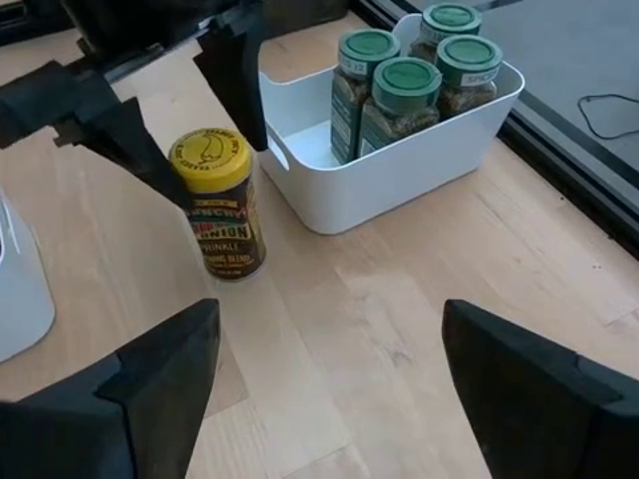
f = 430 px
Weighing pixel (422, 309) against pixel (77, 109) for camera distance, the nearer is pixel (77, 109).
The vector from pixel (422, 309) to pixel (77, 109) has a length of 244 millimeters.
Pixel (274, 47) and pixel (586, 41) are 2188 millimeters apart.
